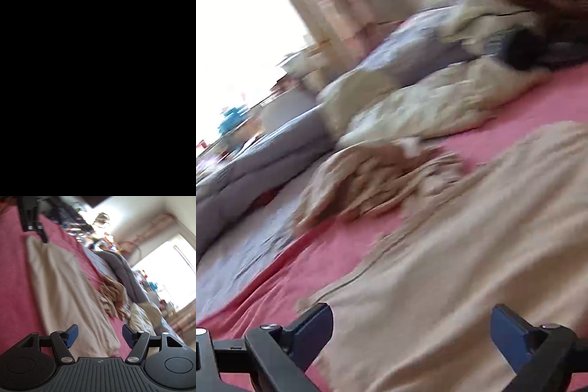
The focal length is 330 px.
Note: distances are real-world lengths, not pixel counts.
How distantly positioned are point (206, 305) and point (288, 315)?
348 mm

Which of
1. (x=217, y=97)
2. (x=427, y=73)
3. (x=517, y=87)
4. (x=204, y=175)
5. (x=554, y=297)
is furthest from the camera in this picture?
(x=217, y=97)

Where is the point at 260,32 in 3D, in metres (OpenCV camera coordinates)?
(-1.285, -1.607, 2.771)

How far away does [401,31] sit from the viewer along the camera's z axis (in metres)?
1.449

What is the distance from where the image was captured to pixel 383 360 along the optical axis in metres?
0.232

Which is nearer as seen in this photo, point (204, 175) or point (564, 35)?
point (564, 35)

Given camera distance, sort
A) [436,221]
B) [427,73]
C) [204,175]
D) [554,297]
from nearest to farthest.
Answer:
[554,297], [436,221], [427,73], [204,175]

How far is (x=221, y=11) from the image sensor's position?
253.6cm

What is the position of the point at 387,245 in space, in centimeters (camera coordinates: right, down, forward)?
(-0.5, 5.5, 37.3)

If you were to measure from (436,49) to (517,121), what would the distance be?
733 mm

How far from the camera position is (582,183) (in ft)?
0.942

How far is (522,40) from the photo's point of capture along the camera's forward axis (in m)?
0.659

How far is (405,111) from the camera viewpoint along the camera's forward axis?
0.772 meters

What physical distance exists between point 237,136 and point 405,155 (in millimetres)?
2725

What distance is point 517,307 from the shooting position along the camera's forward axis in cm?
21.4

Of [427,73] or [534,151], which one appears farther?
[427,73]

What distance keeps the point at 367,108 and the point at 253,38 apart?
2538mm

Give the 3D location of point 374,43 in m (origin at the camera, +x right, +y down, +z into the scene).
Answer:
(-0.142, -1.130, 2.280)

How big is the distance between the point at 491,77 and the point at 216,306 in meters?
0.745

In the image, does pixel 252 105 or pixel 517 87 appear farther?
pixel 252 105

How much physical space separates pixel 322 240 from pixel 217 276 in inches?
14.71

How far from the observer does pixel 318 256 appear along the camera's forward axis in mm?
489

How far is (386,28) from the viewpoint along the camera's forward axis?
227.9cm
